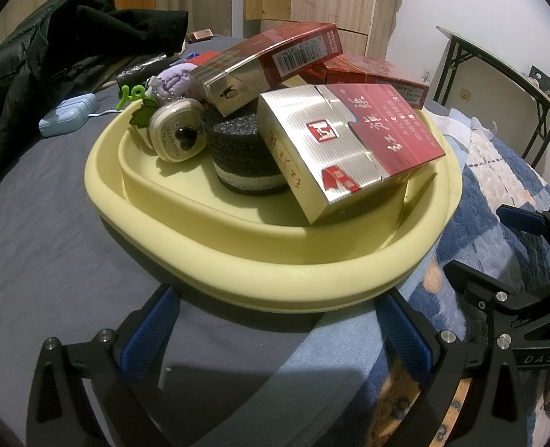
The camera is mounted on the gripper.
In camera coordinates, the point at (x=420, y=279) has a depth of 11 cm.
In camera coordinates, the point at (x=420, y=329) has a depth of 7 cm.
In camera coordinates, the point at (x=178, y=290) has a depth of 11 cm.
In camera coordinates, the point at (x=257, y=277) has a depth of 7 cm.
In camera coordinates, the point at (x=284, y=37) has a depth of 9 cm.
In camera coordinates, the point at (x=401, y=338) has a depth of 8 cm.
